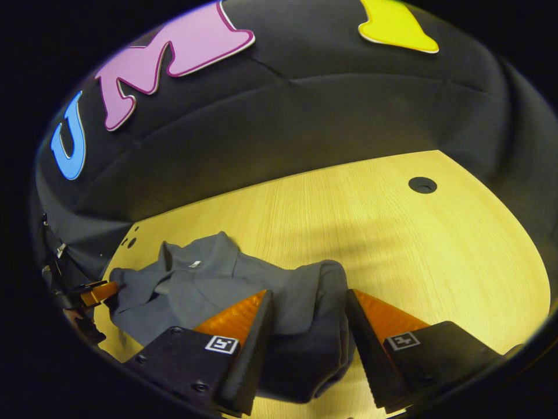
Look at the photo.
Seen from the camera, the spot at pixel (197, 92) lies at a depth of 9.0 inches.
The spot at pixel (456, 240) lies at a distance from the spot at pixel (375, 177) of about 7.8 inches.
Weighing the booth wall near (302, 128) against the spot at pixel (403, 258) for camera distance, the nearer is the spot at pixel (403, 258).
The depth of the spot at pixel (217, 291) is 8.3 inches.
